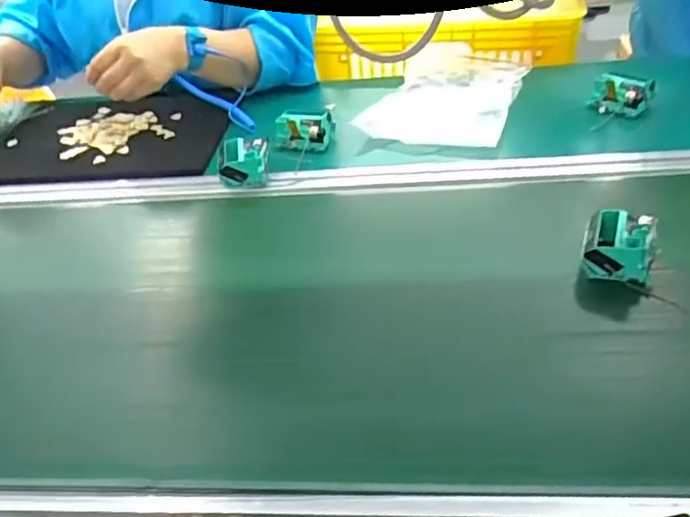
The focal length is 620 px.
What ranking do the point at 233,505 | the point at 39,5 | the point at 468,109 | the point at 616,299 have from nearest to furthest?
the point at 233,505, the point at 616,299, the point at 468,109, the point at 39,5

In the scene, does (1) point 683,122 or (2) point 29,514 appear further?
(1) point 683,122

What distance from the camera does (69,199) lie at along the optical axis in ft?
2.696

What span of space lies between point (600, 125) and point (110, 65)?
663 mm

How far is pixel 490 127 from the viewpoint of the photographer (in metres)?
0.835

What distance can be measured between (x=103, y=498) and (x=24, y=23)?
909mm

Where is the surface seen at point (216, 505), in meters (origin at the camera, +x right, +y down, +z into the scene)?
(-0.093, 0.179, 0.450)

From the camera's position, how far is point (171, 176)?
2.686 ft

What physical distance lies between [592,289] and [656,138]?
65.8cm

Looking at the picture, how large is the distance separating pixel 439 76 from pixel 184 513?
0.755 metres

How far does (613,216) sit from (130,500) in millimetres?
496

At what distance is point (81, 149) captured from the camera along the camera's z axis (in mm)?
886

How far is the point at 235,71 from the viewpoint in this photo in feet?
2.998

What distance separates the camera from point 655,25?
3.621 ft

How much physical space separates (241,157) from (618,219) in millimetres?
430

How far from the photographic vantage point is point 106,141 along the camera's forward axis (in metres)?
0.896

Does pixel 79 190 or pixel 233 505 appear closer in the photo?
pixel 233 505

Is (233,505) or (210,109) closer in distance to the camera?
(233,505)

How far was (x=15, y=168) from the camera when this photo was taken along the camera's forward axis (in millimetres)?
863

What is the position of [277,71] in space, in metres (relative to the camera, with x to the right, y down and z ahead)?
(-0.105, -0.292, 0.968)

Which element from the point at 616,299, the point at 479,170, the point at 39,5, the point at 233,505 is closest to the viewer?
the point at 233,505

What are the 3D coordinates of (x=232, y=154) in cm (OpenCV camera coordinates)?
(-14.0, -13.0, 77.5)

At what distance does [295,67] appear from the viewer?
3.190ft
